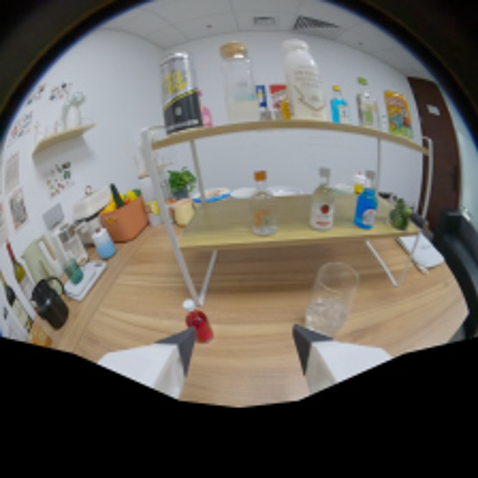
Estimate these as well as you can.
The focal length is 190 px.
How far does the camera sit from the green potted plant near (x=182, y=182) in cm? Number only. 136.9
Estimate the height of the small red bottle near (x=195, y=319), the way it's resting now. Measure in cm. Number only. 9.8
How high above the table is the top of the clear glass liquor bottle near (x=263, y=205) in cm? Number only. 24.8
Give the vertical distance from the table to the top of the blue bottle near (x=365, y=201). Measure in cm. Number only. 25.0
